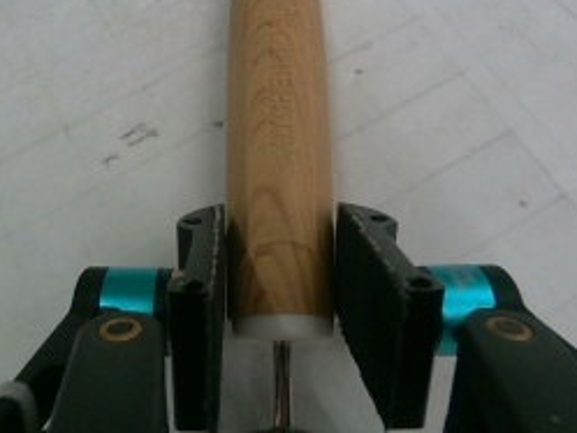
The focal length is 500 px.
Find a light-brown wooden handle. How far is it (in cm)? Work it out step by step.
Location: (279, 149)
Edges: (228, 145), (330, 145)
Apparent span = 330 − 228 = 102 px
Actual span ≈ 2.0 cm
Depth = focal length × actual span / apparent span = 500 × 2.0 / 102 = 9.8 cm
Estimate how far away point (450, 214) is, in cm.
12.0
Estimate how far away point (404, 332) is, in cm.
6.8
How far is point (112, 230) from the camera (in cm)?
12.3
